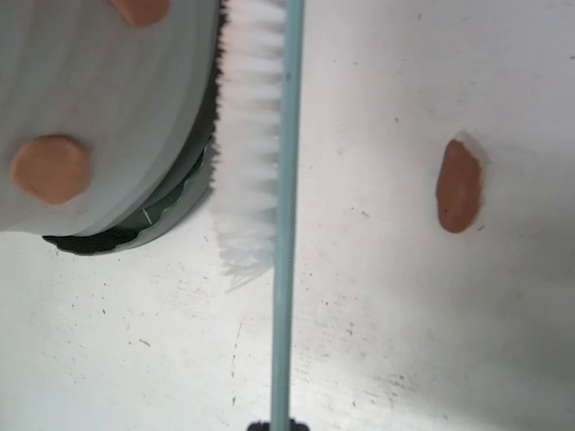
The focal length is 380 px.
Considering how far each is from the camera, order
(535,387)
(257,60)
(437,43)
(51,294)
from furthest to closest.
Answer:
1. (51,294)
2. (437,43)
3. (535,387)
4. (257,60)

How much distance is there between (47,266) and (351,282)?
23.2cm

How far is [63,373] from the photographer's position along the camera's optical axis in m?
0.26

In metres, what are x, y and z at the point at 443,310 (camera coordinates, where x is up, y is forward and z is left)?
(-0.035, 0.154, -0.060)

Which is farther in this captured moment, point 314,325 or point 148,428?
point 148,428

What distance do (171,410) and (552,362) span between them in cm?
18.2

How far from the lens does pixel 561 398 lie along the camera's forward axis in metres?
0.13

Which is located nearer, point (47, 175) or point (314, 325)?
point (47, 175)

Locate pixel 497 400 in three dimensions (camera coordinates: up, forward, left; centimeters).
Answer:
(-6.3, 14.3, -7.6)

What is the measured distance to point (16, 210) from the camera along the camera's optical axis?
0.513ft

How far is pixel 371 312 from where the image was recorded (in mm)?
166

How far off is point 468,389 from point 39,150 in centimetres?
18.2

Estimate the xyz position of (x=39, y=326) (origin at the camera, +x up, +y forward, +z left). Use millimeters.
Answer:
(-77, 275, 185)

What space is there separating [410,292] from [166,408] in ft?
0.49

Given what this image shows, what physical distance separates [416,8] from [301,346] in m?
0.15

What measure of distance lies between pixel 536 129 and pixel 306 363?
0.13 metres

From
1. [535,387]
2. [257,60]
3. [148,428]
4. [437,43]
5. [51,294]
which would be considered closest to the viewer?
[257,60]

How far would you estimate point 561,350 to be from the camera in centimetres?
13.6

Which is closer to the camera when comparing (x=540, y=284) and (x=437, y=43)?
(x=540, y=284)

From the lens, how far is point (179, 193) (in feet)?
0.69

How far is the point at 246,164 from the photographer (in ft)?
0.32

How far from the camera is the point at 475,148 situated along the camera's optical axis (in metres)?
0.15

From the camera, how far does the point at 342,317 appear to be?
171 millimetres
